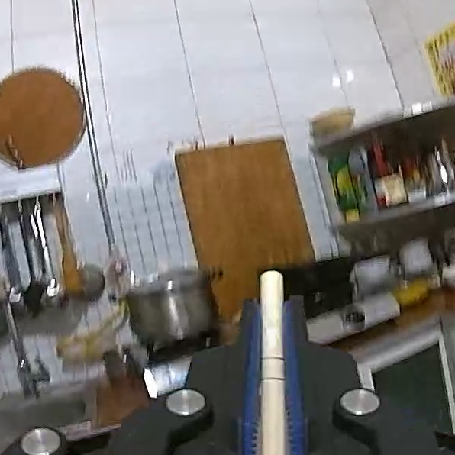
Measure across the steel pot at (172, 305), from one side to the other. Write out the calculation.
Actual size ≈ 18.1 cm
Opposite edges: (165, 272), (180, 341)
Size in pixels = √((180 - 165)² + (341 - 272)²) = 71 px
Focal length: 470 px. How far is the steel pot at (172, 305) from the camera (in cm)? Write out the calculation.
Depth = focal length × actual size / size in pixels = 470 × 18.1 / 71 = 119.8 cm
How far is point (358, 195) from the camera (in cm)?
174.7
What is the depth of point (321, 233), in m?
1.78
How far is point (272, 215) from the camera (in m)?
1.69
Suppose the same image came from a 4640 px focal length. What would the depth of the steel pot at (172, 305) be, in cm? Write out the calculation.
Depth = focal length × actual size / size in pixels = 4640 × 18.1 / 71 = 1182.9 cm
